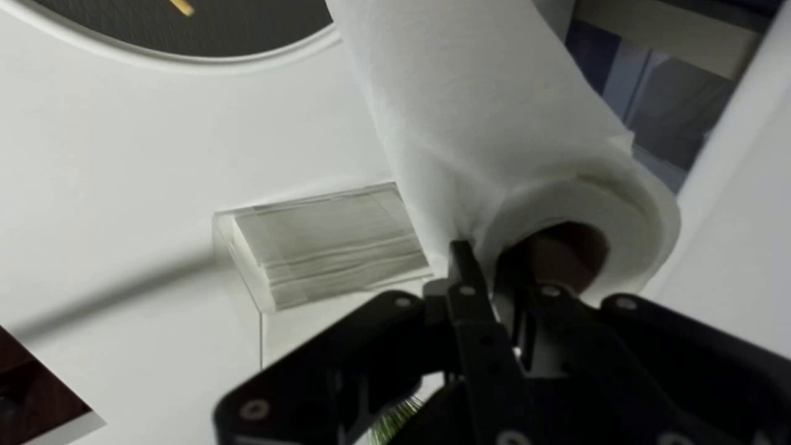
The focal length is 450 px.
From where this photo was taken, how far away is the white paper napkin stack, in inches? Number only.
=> 22
